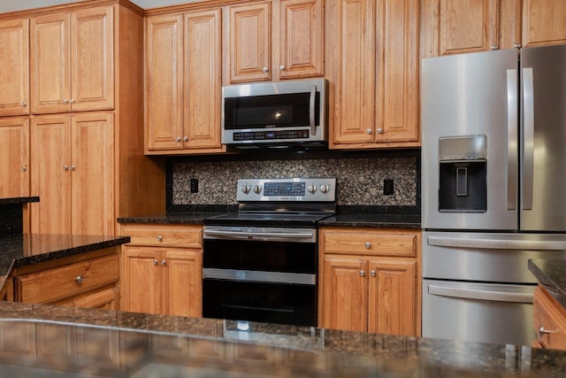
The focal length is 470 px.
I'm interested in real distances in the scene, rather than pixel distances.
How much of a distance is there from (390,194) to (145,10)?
6.99 ft

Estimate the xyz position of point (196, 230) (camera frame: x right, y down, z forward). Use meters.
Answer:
(-0.54, 0.26, 2.90)

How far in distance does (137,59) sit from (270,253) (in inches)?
66.3

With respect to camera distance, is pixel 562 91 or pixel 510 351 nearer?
pixel 510 351

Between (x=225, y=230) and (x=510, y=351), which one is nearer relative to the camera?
(x=510, y=351)

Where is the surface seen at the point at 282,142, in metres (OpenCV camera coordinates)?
(0.00, -0.30, 3.04)

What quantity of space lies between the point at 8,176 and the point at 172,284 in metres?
1.56

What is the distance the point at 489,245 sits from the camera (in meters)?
2.37

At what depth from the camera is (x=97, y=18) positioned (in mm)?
3146

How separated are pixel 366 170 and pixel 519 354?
8.43ft

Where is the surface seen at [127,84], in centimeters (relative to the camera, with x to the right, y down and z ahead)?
(-106, -71, 318)

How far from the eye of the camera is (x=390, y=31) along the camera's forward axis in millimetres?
2799

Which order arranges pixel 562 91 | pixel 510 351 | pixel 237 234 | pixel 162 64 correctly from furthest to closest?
pixel 162 64, pixel 237 234, pixel 562 91, pixel 510 351

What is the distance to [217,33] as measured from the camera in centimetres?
316

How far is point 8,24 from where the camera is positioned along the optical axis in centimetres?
339

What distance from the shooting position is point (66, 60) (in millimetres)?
3252

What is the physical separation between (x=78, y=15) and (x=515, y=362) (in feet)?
11.2

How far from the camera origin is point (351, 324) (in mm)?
2643

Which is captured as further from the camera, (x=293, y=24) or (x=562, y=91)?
(x=293, y=24)

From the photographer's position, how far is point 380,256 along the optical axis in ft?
8.50

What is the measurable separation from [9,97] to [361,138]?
101 inches

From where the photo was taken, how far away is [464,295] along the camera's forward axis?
2.40 metres

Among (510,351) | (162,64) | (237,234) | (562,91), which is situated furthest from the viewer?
(162,64)
